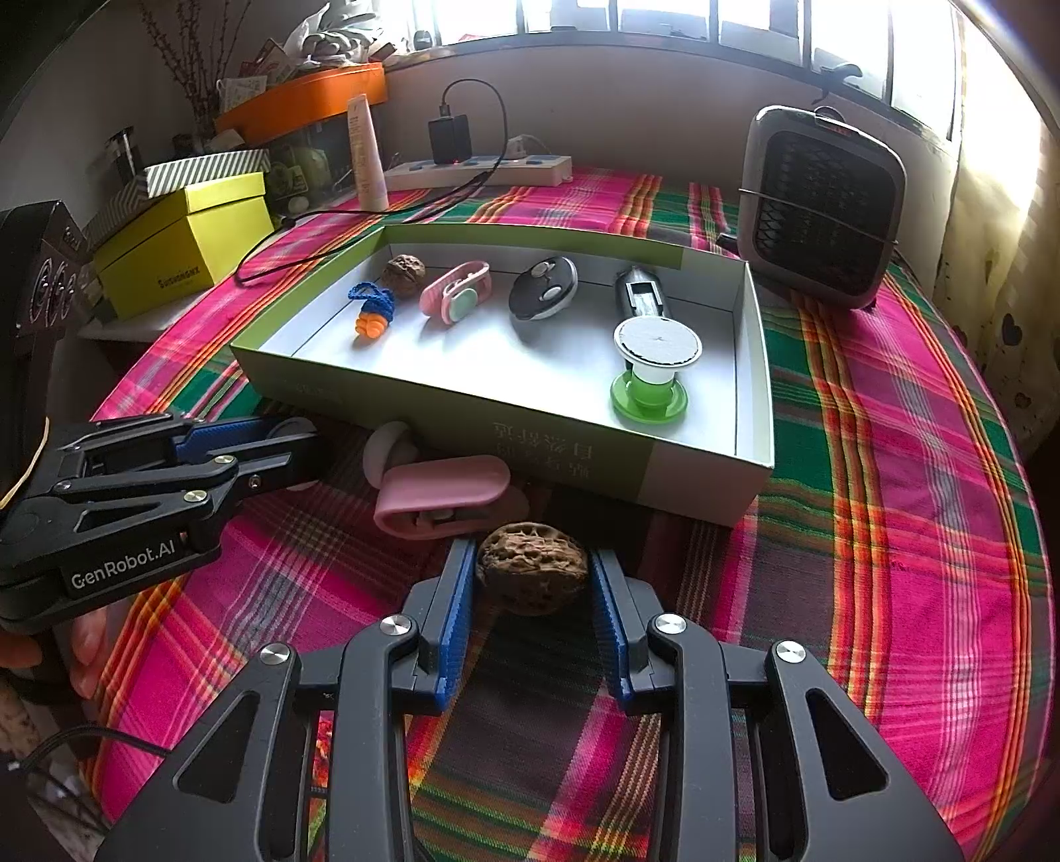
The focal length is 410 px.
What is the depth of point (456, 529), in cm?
13.0
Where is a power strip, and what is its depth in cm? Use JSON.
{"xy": [535, 169], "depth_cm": 38.4}
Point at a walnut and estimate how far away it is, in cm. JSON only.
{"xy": [531, 569], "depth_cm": 10.2}
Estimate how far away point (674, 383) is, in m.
0.166
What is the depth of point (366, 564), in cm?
13.1
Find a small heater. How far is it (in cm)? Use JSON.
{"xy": [822, 193], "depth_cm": 17.1}
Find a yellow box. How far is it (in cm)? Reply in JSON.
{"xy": [222, 231], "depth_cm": 33.0}
